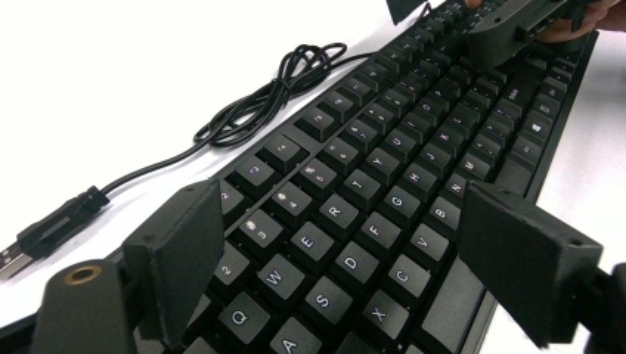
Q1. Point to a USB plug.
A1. column 45, row 238

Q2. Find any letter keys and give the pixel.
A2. column 347, row 221

